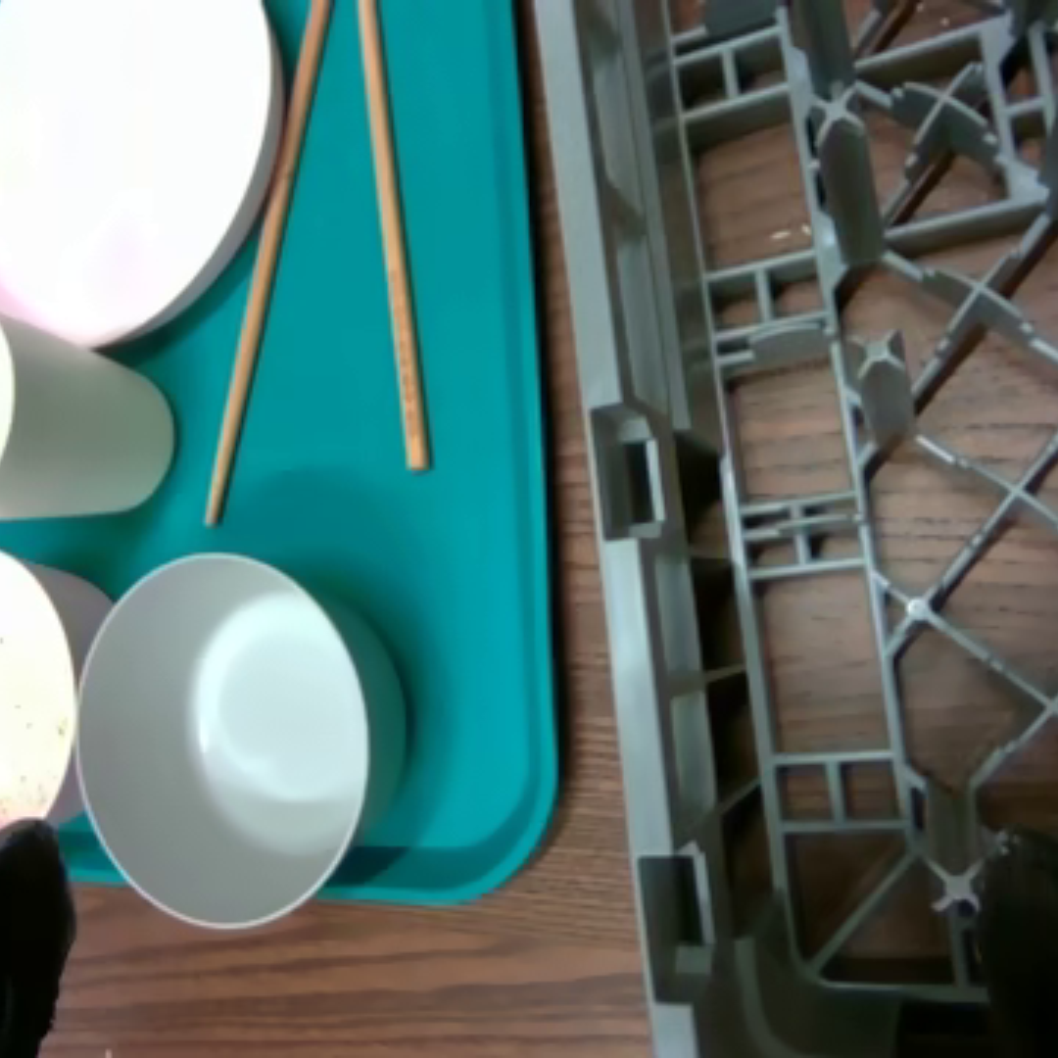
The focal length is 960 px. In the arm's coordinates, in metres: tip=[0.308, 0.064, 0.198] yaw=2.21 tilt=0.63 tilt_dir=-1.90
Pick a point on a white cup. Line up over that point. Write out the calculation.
White cup: at (16, 427)
Where the gripper would land: (784, 693)
Error right in the picture ~ -0.228 m
Error up in the picture ~ 0.081 m
Picture right, in the arm's axes = (cos(yaw), sin(yaw)) = (cos(2.21), sin(2.21)) = (-0.597, 0.803)
Picture up, in the arm's axes = (-sin(yaw), cos(yaw)) = (-0.803, -0.597)
Move = error right * picture right + error up * picture up = -0.228 * (-0.597, 0.803) + 0.081 * (-0.803, -0.597) = (0.071, -0.231) m
Target = tip + move = (0.308, 0.064) + (0.071, -0.231) = (0.379, -0.167) m
Length of the move = sqrt(0.071**2 + (-0.231)**2) = 0.242 m
Lined up already (within 0.02 m)? 0.242 >= 0.02, so no
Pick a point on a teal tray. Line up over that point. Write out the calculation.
Teal tray: at (421, 545)
Where the gripper would land: (784, 693)
Error right in the picture ~ -0.123 m
Error up in the picture ~ 0.045 m
Picture right, in the arm's axes = (cos(yaw), sin(yaw)) = (cos(2.21), sin(2.21)) = (-0.597, 0.803)
Picture up, in the arm's axes = (-sin(yaw), cos(yaw)) = (-0.803, -0.597)
Move = error right * picture right + error up * picture up = -0.123 * (-0.597, 0.803) + 0.045 * (-0.803, -0.597) = (0.037, -0.126) m
Target = tip + move = (0.308, 0.064) + (0.037, -0.126) = (0.345, -0.062) m
Length of the move = sqrt(0.037**2 + (-0.126)**2) = 0.131 m
Lined up already (within 0.02 m)? 0.131 >= 0.02, so no
